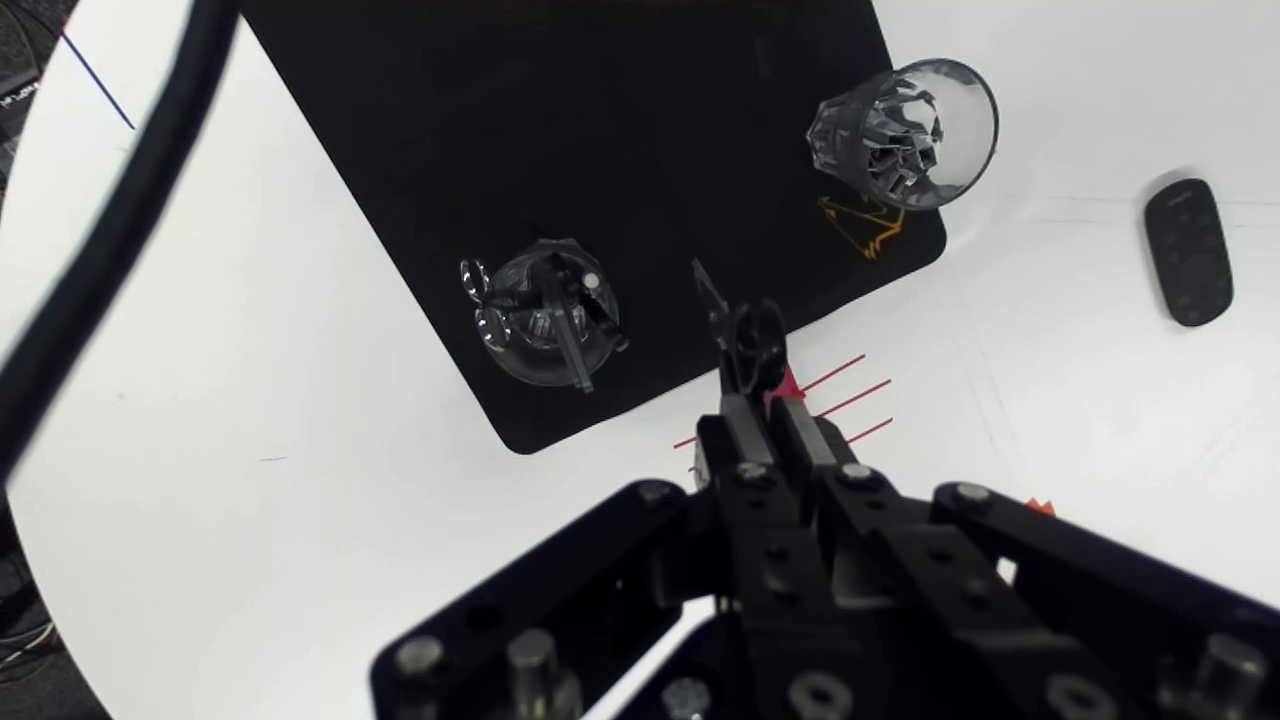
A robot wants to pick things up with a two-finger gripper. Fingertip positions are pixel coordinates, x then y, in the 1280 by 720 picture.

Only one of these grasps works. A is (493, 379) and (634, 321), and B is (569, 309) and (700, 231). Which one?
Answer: A

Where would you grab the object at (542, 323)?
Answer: [[462, 320], [636, 345]]

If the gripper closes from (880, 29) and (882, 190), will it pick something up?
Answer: No

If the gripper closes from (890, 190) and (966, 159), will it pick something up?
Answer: No

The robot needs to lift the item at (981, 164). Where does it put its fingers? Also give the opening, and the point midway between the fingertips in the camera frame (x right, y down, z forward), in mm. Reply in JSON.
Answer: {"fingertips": [[897, 215], [924, 52]], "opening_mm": 90, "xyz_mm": [156, -131, 420]}

